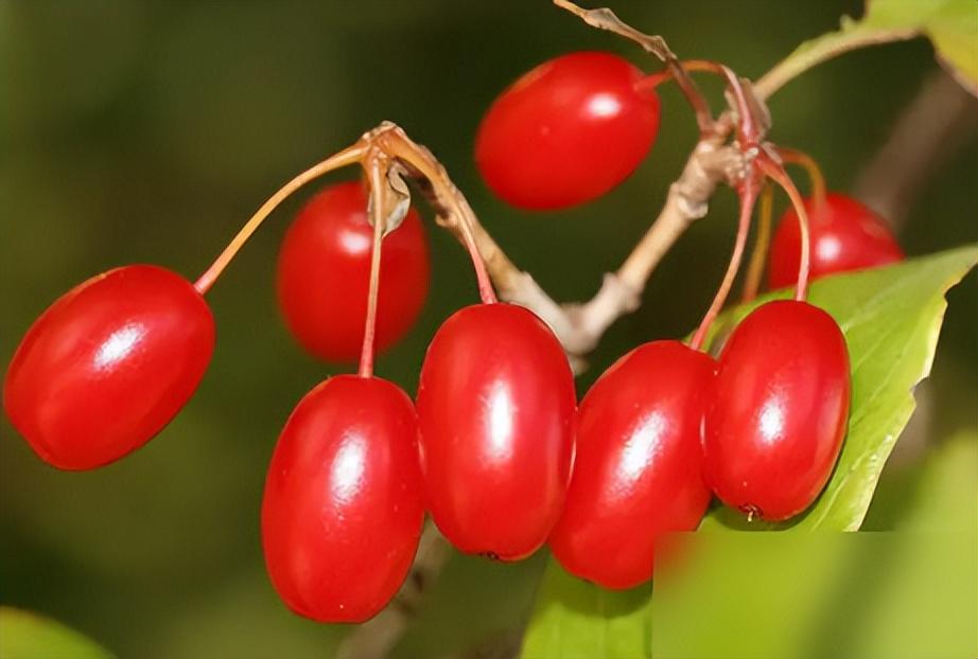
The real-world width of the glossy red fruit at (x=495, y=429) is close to 9 mm.
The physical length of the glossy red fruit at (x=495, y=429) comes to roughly 15 mm.
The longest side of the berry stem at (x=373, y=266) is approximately 13 mm.
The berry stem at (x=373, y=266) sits 120 mm from the camera.
